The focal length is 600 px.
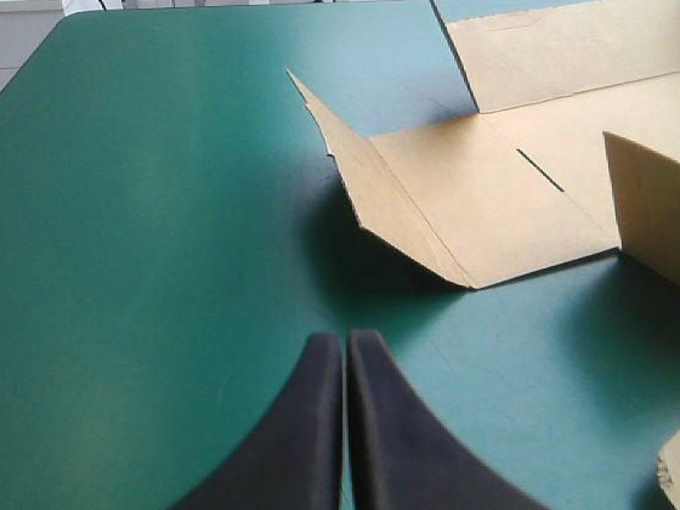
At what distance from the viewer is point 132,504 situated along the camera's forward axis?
276 millimetres

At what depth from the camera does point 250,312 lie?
35.4 cm

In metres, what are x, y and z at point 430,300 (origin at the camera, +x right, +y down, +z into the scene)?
(0.053, 0.027, 0.357)

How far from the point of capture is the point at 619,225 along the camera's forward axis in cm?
37.4

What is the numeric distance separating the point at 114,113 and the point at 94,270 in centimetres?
20.2

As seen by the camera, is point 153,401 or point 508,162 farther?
point 508,162

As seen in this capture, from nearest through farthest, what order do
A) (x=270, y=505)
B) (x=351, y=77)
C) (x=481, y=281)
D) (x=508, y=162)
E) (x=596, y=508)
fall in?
(x=270, y=505), (x=596, y=508), (x=481, y=281), (x=508, y=162), (x=351, y=77)

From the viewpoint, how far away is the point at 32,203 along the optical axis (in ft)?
1.432

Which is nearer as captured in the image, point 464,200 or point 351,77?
point 464,200

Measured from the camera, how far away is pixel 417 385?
31.6cm

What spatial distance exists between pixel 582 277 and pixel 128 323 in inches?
10.65

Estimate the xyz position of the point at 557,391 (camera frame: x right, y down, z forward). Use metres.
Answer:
(0.110, 0.069, 0.310)

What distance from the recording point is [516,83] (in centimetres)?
52.7

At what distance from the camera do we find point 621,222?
37.1 cm

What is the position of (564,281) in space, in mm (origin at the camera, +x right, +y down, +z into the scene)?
(135, 15, 365)

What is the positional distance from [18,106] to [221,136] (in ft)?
0.660

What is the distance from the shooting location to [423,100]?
1.739 ft

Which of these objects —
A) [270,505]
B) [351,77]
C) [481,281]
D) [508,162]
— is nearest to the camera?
[270,505]

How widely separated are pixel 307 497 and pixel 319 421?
1.8 cm

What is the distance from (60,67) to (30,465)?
0.444 meters

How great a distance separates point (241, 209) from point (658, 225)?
264mm

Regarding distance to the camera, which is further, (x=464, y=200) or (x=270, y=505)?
(x=464, y=200)

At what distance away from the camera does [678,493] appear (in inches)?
10.52
